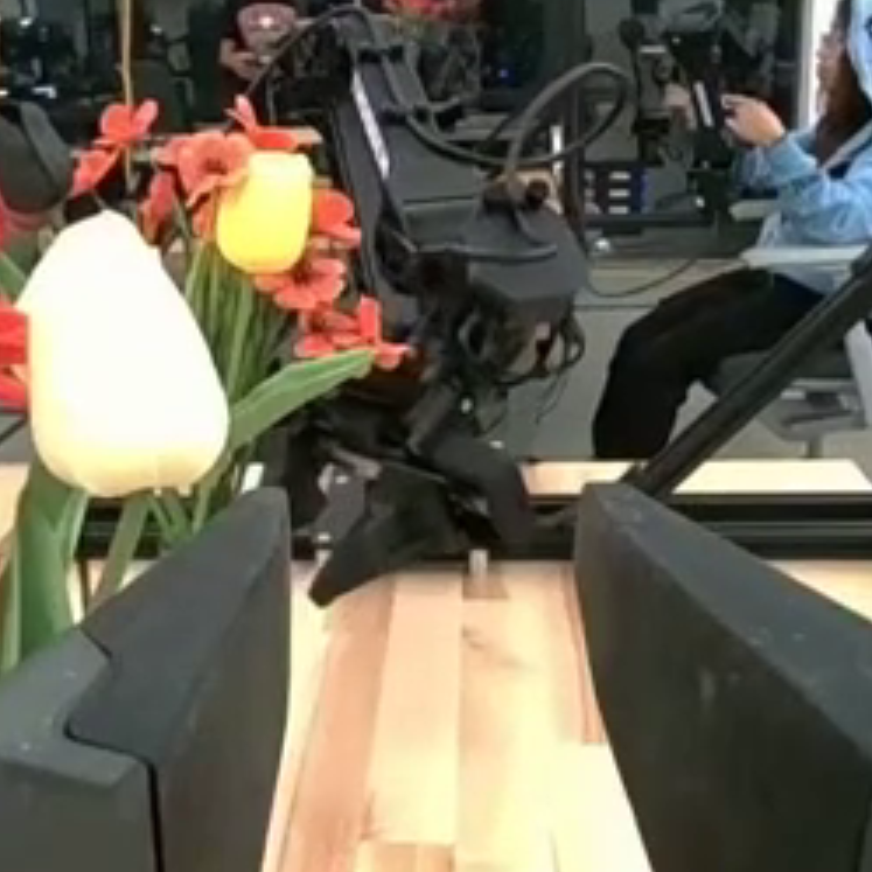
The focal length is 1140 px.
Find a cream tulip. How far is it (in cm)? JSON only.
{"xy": [127, 393], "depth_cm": 20.4}
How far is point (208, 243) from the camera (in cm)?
47.3
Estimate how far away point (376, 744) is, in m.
0.597
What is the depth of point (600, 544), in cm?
9.7
